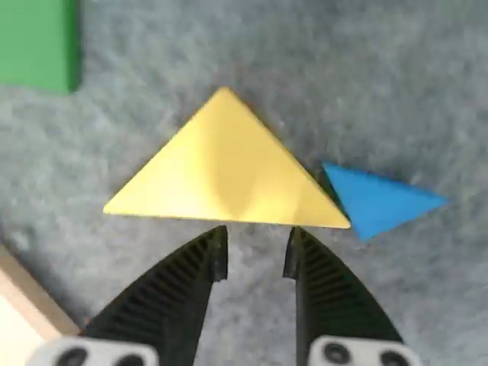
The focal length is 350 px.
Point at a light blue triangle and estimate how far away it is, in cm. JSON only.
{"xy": [377, 200], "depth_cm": 12.9}
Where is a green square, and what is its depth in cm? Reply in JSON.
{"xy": [38, 41], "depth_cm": 11.4}
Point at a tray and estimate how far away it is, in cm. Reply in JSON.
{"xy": [27, 304], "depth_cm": 14.8}
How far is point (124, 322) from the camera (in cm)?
8.2
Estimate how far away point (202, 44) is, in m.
0.12
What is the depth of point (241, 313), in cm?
16.0
